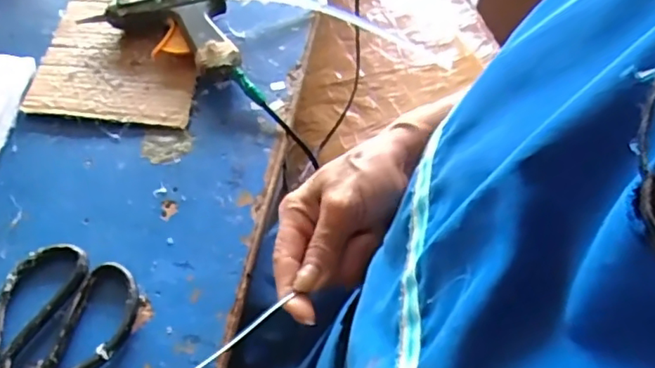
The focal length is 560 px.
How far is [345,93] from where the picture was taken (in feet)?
2.54

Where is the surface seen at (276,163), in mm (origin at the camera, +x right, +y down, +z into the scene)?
(-42, -16, 443)

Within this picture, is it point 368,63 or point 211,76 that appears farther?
point 368,63

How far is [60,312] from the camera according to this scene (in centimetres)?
36.0

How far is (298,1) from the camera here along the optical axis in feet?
1.76

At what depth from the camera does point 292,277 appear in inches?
13.15

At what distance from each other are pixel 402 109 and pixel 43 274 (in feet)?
1.68

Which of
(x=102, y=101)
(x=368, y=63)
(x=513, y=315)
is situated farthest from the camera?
(x=368, y=63)

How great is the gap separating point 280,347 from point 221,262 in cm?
8.4

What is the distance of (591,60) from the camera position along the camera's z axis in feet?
0.77

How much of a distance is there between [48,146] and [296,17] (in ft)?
0.85

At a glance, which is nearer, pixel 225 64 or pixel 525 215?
pixel 525 215

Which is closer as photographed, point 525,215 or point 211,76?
point 525,215

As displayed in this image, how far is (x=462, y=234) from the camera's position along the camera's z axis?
0.22 meters

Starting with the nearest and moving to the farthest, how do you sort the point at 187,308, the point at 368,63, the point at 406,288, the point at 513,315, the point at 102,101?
1. the point at 513,315
2. the point at 406,288
3. the point at 187,308
4. the point at 102,101
5. the point at 368,63

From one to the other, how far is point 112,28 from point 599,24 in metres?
0.40

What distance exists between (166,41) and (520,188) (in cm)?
36.3

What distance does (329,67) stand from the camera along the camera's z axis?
31.13 inches

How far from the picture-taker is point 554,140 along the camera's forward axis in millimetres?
200

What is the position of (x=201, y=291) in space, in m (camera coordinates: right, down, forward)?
(-0.087, 0.074, 0.377)

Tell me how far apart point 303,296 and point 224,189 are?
13.3 cm

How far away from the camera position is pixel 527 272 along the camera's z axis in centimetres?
19.9

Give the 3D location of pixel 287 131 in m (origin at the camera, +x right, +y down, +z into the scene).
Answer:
(-0.035, -0.043, 0.463)
